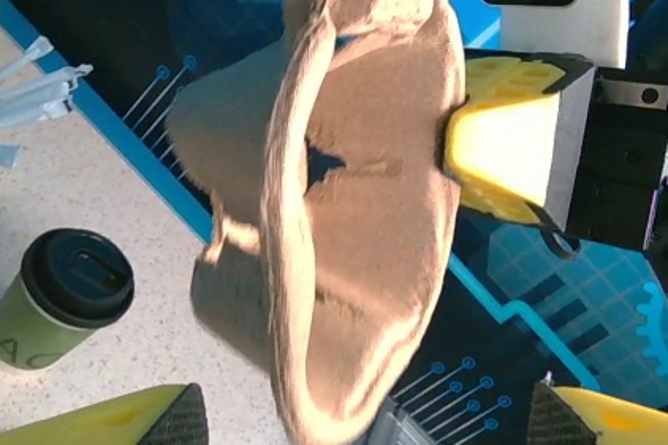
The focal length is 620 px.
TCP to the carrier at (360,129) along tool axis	10.5 cm
